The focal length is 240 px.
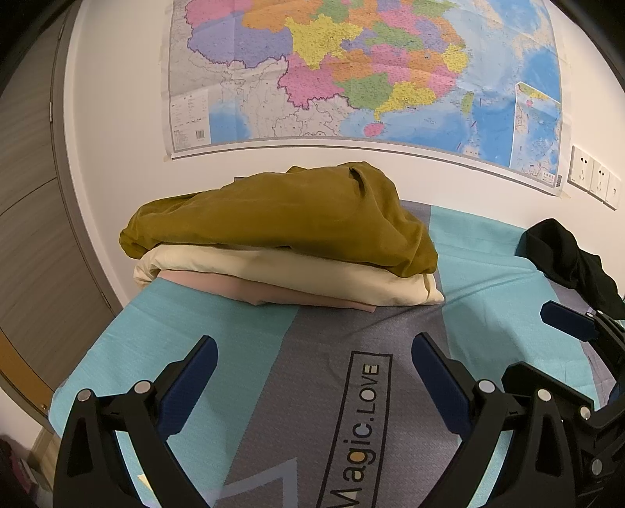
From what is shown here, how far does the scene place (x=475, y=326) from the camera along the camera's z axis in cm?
22.5

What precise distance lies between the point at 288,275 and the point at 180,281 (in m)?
0.164

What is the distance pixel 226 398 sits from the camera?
171 millimetres

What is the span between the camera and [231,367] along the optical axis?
0.197 m

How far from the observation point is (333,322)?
24.3 centimetres

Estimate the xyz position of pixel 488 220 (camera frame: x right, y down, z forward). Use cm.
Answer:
(34.3, -9.4, 37.7)

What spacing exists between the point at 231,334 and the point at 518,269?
17.53 inches

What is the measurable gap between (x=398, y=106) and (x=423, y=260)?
289mm

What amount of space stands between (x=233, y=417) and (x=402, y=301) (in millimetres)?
190

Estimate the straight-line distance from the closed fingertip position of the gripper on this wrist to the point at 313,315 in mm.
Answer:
120

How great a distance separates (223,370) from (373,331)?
148 mm

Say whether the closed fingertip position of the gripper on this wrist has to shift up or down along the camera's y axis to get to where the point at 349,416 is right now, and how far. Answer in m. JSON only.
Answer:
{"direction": "down", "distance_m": 0.079}

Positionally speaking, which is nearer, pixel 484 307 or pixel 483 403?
pixel 483 403

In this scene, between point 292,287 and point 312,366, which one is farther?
point 292,287

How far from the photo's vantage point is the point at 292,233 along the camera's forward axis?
0.738ft

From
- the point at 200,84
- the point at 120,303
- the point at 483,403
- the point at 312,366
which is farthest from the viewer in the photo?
the point at 120,303

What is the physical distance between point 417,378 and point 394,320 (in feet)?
0.231

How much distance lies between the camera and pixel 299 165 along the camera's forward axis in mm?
446

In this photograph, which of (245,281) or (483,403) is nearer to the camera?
(483,403)

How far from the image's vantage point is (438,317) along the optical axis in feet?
0.788

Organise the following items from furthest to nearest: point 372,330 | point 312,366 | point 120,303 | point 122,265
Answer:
point 120,303 → point 122,265 → point 372,330 → point 312,366

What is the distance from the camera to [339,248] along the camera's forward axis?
0.733 ft

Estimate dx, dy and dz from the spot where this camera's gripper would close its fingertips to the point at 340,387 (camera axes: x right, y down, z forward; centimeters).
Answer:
(2.3, 6.3, 5.2)

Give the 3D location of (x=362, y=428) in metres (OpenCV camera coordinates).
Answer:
(0.037, 0.121, 0.152)

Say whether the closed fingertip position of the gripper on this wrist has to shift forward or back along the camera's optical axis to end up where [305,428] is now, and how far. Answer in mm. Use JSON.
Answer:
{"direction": "forward", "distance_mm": 22}

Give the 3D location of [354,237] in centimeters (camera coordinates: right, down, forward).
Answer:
(3.8, -3.0, 22.3)

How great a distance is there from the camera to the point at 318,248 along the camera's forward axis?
0.224m
